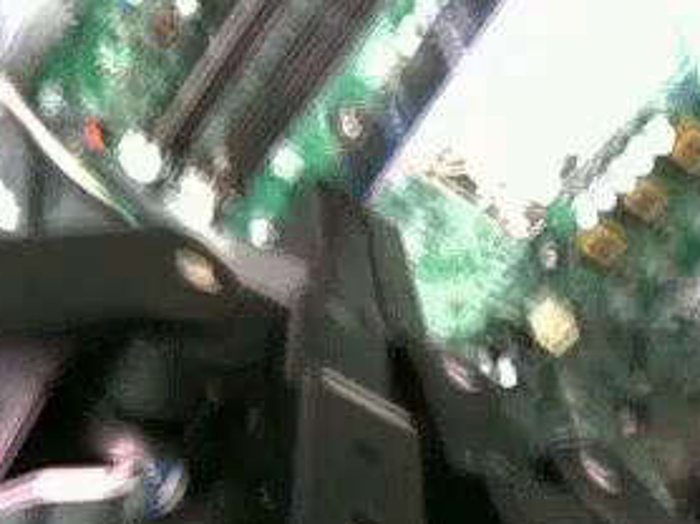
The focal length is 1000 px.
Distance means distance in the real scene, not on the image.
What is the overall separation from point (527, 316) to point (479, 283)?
21mm

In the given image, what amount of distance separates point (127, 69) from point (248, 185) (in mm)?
49

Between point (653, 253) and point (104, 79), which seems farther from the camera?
point (653, 253)

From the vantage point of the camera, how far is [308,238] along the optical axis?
152 millimetres

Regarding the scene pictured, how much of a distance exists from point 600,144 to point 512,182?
2.7 cm

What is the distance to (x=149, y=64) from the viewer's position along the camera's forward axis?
278 millimetres

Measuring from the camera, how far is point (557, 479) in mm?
119

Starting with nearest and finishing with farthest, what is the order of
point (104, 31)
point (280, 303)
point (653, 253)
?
point (280, 303) → point (104, 31) → point (653, 253)

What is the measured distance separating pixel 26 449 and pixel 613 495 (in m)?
0.07

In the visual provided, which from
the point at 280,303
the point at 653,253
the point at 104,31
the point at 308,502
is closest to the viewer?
the point at 308,502

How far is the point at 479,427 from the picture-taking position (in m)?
0.12

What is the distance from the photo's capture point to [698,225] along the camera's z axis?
31.1 cm

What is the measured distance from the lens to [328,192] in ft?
0.54

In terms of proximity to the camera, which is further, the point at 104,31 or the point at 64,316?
the point at 104,31

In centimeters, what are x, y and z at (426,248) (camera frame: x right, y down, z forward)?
(2.3, -0.4, 31.1)

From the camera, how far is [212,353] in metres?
0.11

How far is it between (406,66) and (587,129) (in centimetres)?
5.6

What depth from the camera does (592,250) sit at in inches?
12.36

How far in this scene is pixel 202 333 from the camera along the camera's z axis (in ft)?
0.36

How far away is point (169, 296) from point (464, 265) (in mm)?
213

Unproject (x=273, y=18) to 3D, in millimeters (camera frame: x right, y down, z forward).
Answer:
(-21, -66, 273)

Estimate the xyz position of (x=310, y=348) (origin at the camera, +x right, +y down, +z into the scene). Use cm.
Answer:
(-0.4, 1.0, 11.1)
